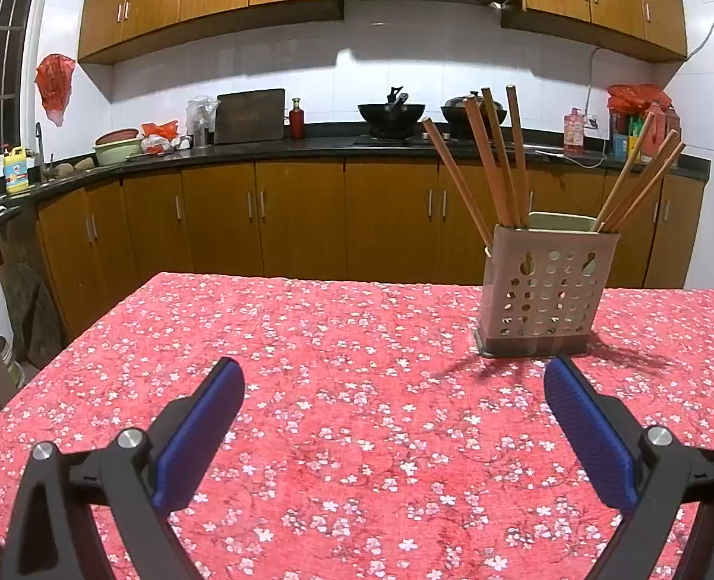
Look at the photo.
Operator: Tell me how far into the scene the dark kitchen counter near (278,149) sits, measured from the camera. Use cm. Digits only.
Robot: 143.9
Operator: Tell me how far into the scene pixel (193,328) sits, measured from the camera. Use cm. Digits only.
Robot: 42.4
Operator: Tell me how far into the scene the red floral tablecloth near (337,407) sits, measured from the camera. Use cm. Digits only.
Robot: 30.8
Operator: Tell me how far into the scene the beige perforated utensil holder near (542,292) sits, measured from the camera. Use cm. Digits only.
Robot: 32.5
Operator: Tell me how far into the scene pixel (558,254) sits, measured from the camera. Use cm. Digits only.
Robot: 30.5
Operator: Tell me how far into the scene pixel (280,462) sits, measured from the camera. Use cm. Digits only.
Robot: 25.1
